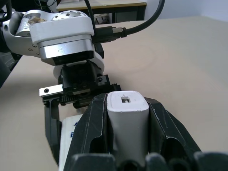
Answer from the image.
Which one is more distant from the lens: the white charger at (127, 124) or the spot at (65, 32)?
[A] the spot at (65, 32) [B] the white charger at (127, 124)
A
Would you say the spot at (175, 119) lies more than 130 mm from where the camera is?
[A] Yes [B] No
B
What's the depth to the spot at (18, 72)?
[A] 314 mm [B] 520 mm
A
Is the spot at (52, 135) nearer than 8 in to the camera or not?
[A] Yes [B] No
A
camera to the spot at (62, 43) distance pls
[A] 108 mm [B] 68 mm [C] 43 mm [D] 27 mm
A
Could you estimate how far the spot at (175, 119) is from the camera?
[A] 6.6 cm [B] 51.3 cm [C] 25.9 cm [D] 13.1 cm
A
